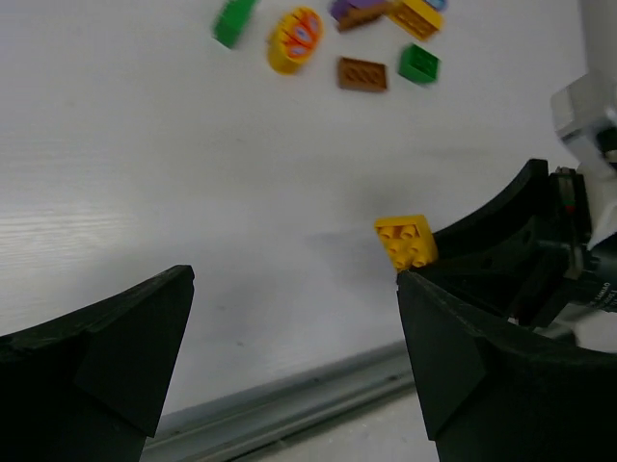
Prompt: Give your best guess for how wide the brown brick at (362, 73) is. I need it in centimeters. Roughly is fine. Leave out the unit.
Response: 4

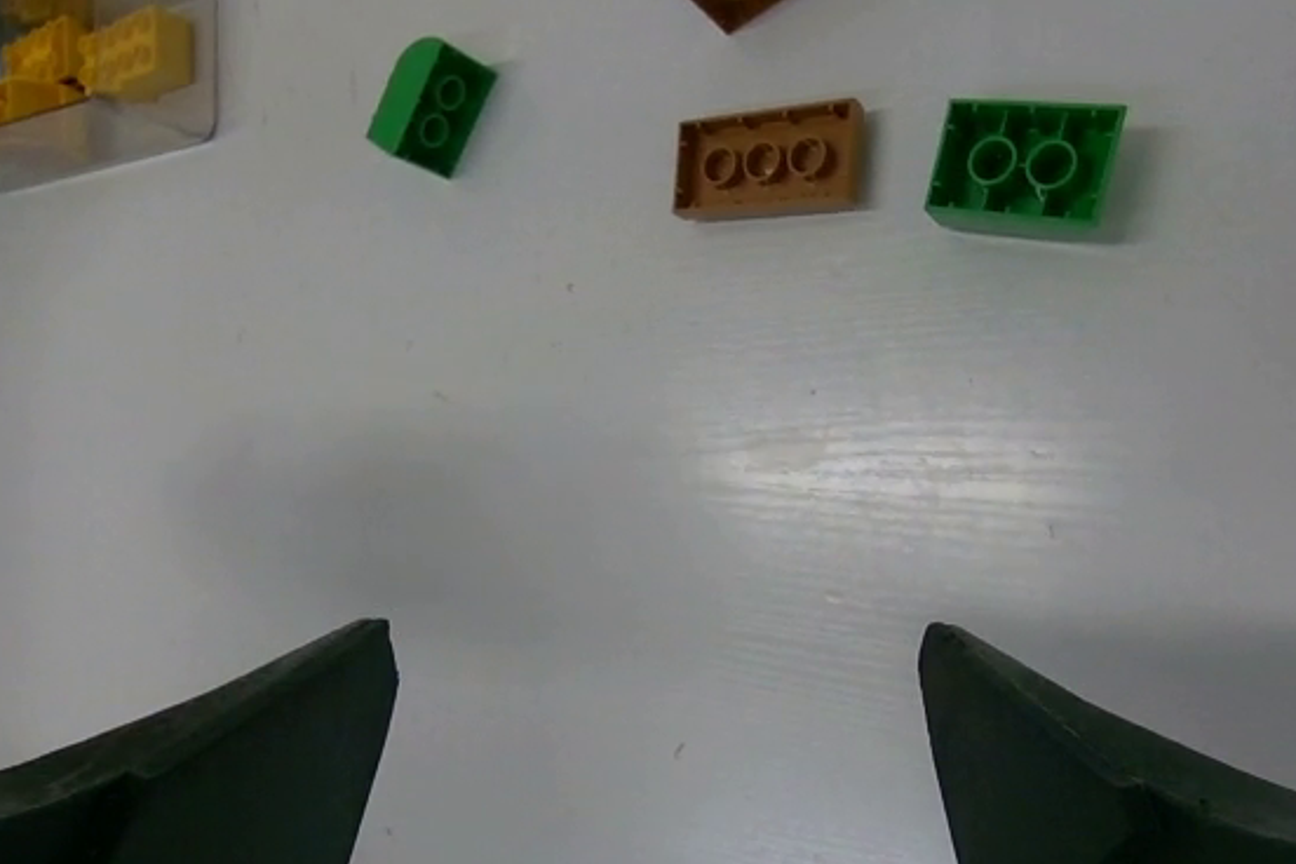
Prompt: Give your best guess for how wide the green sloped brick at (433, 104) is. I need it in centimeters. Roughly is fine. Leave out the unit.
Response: 4

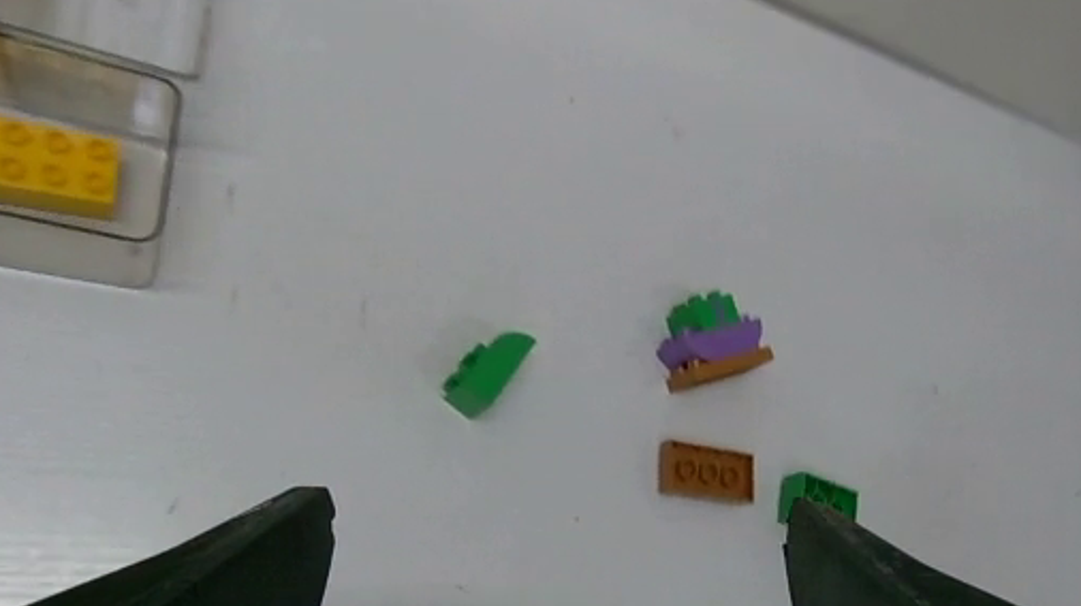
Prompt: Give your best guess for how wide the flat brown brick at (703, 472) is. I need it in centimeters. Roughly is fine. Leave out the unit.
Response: 3

